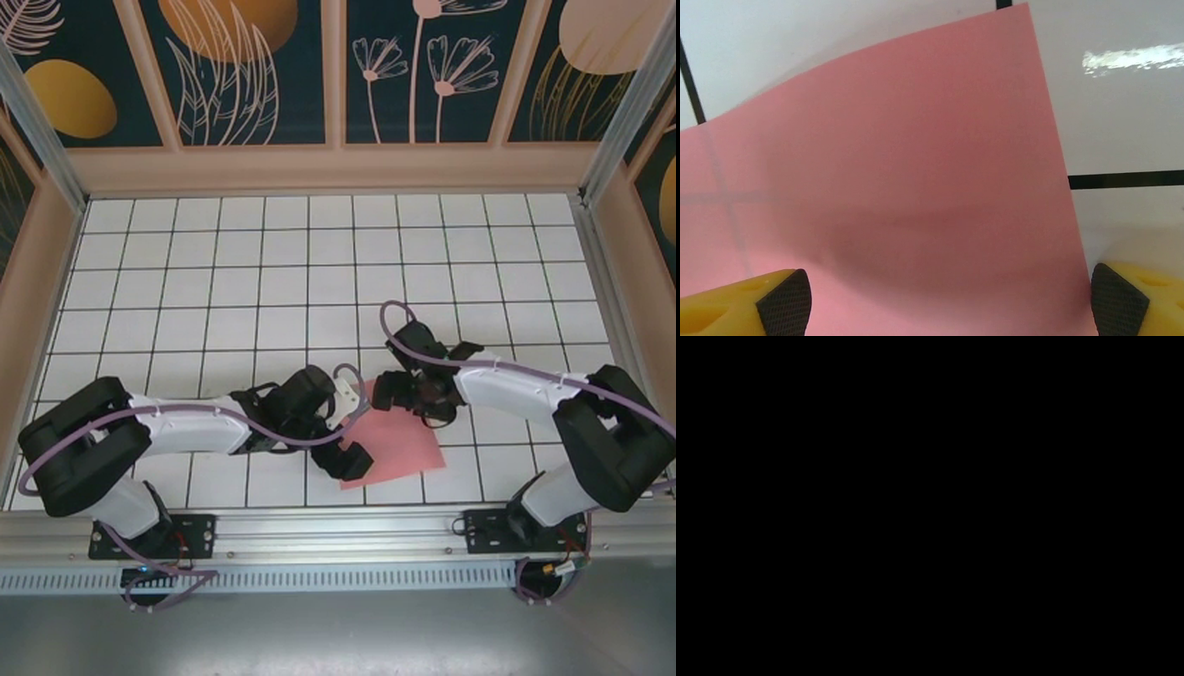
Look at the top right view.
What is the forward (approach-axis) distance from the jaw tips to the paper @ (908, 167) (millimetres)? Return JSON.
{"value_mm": 17}

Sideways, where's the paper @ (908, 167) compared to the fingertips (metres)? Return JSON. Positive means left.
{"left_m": 0.012}

